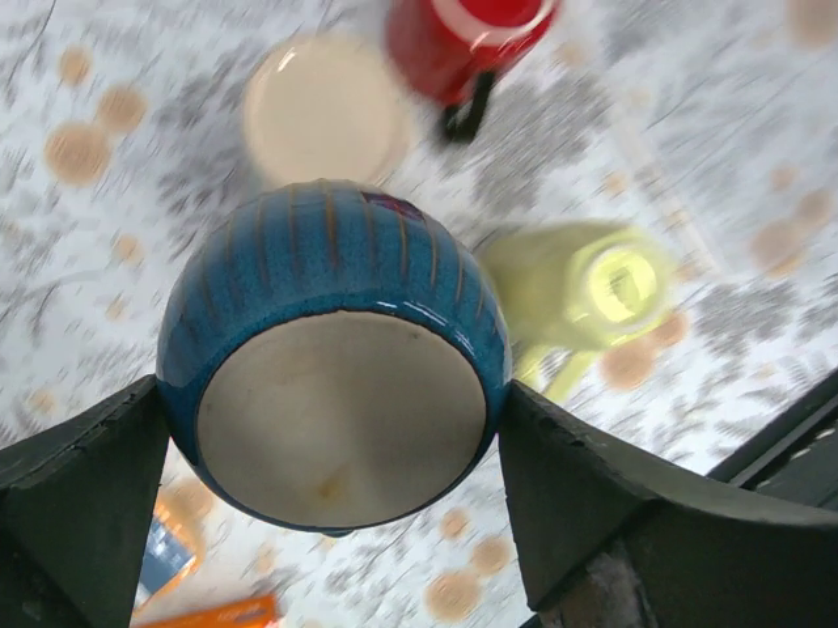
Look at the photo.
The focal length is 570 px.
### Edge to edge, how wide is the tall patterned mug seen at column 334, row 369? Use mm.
That'd be about 75 mm.

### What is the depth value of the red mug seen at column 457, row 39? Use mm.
Roughly 301 mm.

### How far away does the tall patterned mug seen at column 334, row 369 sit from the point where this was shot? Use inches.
About 4.4 in from the camera.

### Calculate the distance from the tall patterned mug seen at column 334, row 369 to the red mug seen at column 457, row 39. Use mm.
The distance is about 257 mm.

